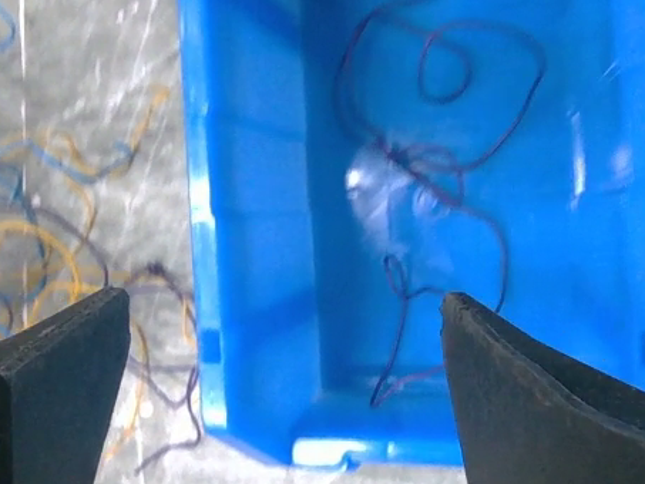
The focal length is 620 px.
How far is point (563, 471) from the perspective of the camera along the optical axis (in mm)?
78

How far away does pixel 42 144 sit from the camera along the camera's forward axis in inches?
14.44

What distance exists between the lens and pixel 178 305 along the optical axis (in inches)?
13.73

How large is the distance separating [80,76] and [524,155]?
25.3 centimetres

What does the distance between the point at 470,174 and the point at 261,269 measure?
0.115 metres

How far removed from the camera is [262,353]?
250mm

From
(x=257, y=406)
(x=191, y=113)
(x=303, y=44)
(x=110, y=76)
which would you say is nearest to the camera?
(x=191, y=113)

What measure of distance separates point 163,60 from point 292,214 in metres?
0.126

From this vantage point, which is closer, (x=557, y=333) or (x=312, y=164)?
(x=557, y=333)

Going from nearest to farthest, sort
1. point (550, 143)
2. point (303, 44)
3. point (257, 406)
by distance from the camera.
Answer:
point (257, 406)
point (550, 143)
point (303, 44)

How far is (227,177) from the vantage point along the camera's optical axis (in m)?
0.225

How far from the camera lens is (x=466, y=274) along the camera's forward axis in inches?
11.88

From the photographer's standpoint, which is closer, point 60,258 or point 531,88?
point 531,88

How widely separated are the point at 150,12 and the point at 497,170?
21.0 centimetres

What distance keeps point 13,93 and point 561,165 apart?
0.317m

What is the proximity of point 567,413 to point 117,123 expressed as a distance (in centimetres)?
32.6

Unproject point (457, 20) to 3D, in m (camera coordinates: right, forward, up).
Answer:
(0.065, 0.295, 0.107)

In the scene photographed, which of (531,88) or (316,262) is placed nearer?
(531,88)

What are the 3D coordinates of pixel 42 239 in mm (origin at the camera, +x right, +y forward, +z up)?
(-171, 371, 1)

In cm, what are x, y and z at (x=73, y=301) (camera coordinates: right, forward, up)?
(-15.0, 36.7, -3.5)

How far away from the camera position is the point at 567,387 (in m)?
0.085

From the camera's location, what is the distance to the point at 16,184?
374mm

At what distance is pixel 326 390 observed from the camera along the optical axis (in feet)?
1.060
